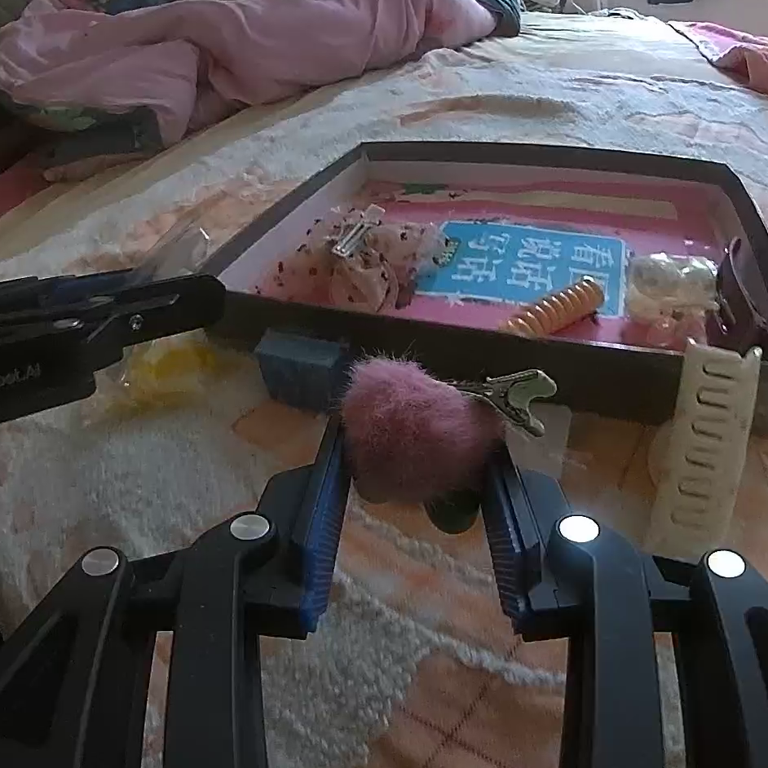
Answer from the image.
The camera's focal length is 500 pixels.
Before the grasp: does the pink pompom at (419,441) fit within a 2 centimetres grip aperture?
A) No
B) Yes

A)

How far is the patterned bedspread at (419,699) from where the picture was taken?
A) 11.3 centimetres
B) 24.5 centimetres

A)

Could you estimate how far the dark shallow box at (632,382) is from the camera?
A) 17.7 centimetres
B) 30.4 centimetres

A)

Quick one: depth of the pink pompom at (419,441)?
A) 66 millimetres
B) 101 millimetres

B)

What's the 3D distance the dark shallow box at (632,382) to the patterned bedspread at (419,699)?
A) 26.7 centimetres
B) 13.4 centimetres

B)

